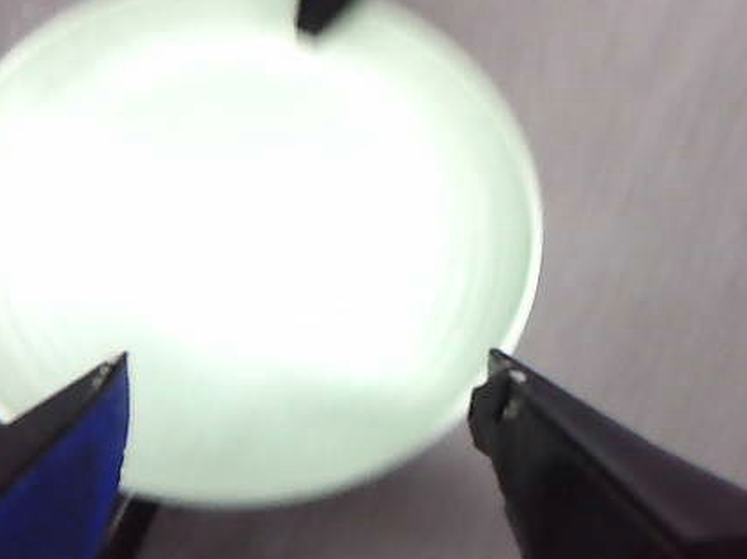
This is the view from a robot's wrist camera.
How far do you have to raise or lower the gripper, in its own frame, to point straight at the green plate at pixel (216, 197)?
down: 3.2cm
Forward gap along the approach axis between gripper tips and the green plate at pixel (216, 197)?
~18.6cm
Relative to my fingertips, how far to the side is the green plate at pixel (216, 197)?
left: 3.6cm
